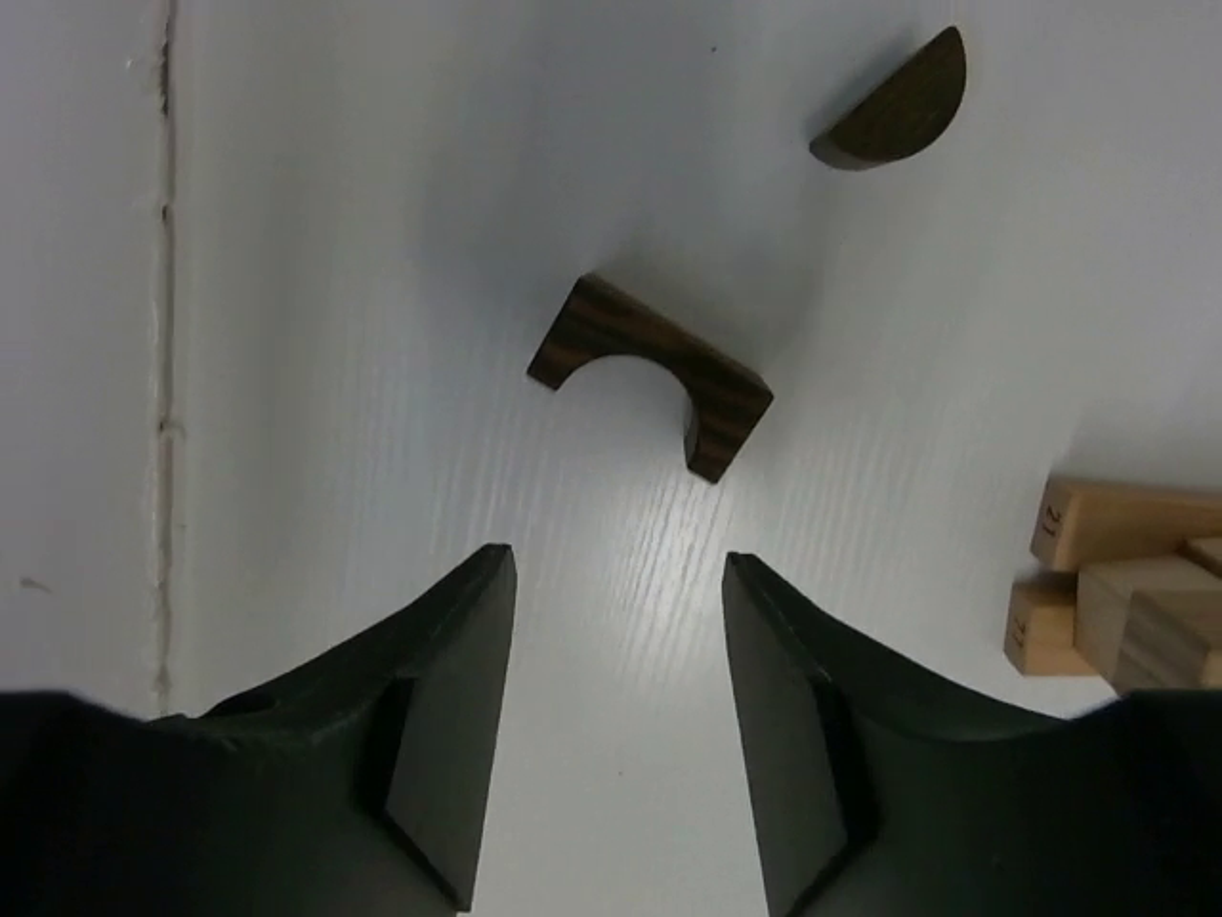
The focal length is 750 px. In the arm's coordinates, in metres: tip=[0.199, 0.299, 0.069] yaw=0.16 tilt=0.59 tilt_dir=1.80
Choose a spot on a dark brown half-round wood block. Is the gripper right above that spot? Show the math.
Dark brown half-round wood block: pixel (909, 109)
Spot straight below the gripper: (624, 464)
Error right in the picture ~ 0.068 m
Error up in the picture ~ 0.094 m
Picture right, in the arm's axes = (cos(yaw), sin(yaw)) = (cos(0.16), sin(0.16)) = (0.987, 0.159)
Picture up, in the arm's axes = (-sin(yaw), cos(yaw)) = (-0.159, 0.987)
Move = error right * picture right + error up * picture up = 0.068 * (0.987, 0.159) + 0.094 * (-0.159, 0.987) = (0.052, 0.104) m
Goal = tip + move = (0.199, 0.299) + (0.052, 0.104) = (0.251, 0.403) m
Distance to move = sqrt(0.052**2 + 0.104**2) = 0.116 m
Lined up (within 0.02 m)? 0.116 >= 0.02, so no
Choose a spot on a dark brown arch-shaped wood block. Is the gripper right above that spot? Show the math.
Dark brown arch-shaped wood block: pixel (600, 323)
Spot straight below the gripper: (624, 464)
Error right in the picture ~ -0.005 m
Error up in the picture ~ 0.044 m
Picture right, in the arm's axes = (cos(yaw), sin(yaw)) = (cos(0.16), sin(0.16)) = (0.987, 0.159)
Picture up, in the arm's axes = (-sin(yaw), cos(yaw)) = (-0.159, 0.987)
Move = error right * picture right + error up * picture up = -0.005 * (0.987, 0.159) + 0.044 * (-0.159, 0.987) = (-0.012, 0.043) m
Goal = tip + move = (0.199, 0.299) + (-0.012, 0.043) = (0.187, 0.342) m
Distance to move = sqrt((-0.012)**2 + 0.043**2) = 0.045 m
Lined up (within 0.02 m)? 0.045 >= 0.02, so no
